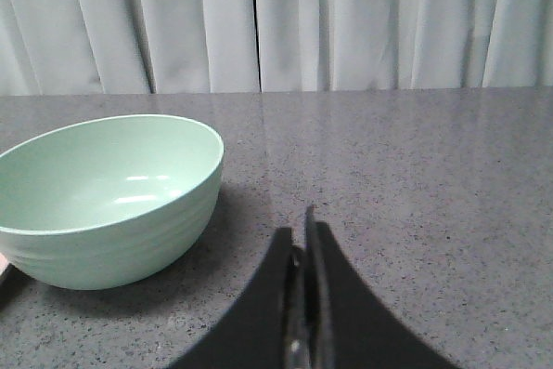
Is the green bowl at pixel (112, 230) less than 40 cm away from the gripper tips or not?
=> Yes.
